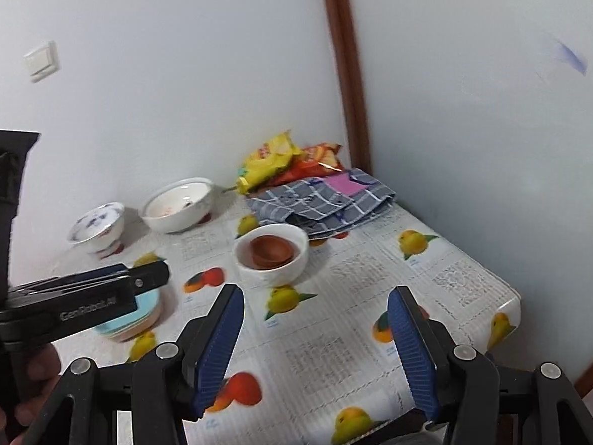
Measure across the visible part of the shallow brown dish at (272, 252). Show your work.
Real span ≈ 7.2 cm
Opposite edges: (251, 254), (294, 248)
Span in the image = √((294 - 251)² + (254 - 248)²) = 43 px
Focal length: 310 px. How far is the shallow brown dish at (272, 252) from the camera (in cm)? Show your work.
Distance from the camera = focal length · real span / span in the image = 310 · 7.2 / 43 = 51.9 cm
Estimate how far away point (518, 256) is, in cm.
51.2
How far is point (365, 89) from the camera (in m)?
0.818
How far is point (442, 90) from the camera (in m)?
0.558
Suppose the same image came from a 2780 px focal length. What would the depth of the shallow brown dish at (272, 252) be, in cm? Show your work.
Distance from the camera = focal length · real span / span in the image = 2780 · 7.2 / 43 = 465.5 cm
